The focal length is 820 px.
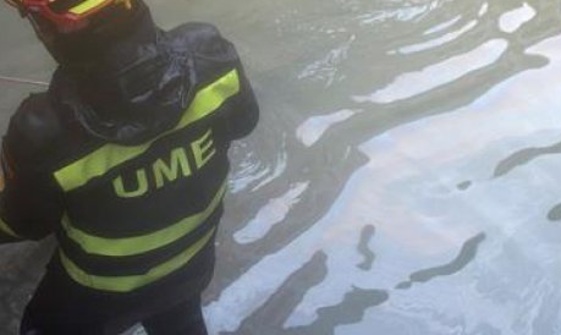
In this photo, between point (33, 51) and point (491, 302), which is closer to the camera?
point (491, 302)

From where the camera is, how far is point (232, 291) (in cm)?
375

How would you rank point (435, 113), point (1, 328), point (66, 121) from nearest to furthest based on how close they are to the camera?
point (66, 121) < point (1, 328) < point (435, 113)

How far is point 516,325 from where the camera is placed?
368 centimetres

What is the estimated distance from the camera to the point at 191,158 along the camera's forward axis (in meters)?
2.33

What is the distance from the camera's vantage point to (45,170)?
2092 millimetres

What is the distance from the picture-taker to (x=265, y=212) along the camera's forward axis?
4.14 m

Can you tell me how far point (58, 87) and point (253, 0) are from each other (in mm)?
3730

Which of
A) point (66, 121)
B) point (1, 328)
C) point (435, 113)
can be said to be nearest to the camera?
point (66, 121)

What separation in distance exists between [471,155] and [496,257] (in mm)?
725

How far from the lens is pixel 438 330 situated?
3.65m

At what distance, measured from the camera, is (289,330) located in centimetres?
362

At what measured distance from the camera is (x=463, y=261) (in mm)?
3961

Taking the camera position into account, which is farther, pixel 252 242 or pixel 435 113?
pixel 435 113

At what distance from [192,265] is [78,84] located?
30.9 inches

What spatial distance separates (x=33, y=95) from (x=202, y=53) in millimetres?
483

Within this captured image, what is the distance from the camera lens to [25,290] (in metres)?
3.64

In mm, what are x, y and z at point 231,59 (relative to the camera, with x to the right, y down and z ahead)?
(-141, -311, 2340)

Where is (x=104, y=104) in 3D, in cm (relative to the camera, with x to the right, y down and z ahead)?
(-45, -16, 207)

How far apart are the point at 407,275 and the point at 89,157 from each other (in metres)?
2.13

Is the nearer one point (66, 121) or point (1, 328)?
point (66, 121)

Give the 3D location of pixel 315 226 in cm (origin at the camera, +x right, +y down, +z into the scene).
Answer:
(17, 29, 409)

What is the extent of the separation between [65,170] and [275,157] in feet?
7.90
